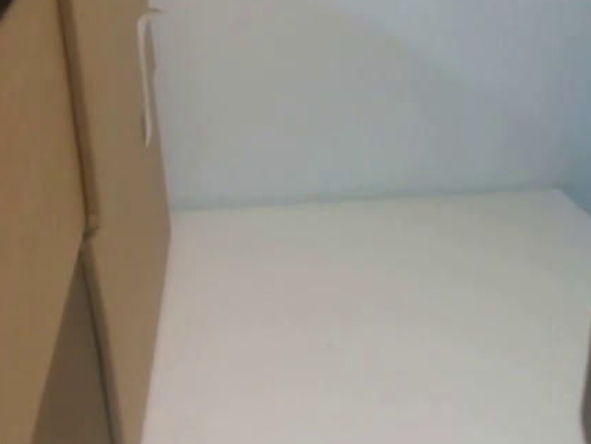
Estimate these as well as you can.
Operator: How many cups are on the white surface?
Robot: None
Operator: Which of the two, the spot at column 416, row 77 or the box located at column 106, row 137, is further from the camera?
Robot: spot at column 416, row 77
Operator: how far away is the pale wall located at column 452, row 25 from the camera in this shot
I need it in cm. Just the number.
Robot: 73.7
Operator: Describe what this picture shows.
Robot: Brown cardboard stands on the left beside an empty white surface, with a pale bluish wall behind it.
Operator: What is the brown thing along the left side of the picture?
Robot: Cardboard, likely a box
